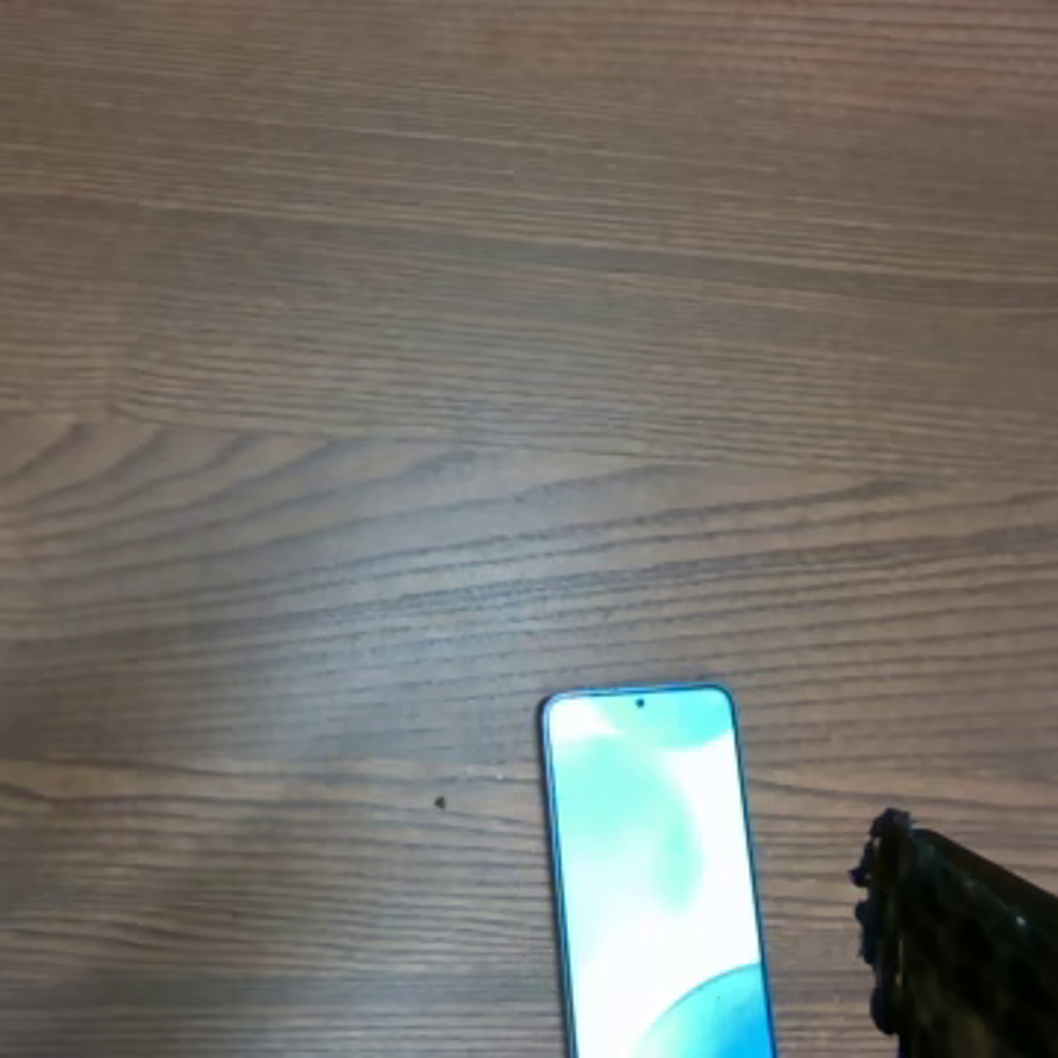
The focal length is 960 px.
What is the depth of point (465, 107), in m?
0.404
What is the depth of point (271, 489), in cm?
35.9
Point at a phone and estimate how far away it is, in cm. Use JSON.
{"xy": [645, 789], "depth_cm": 35.0}
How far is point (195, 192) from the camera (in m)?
0.378
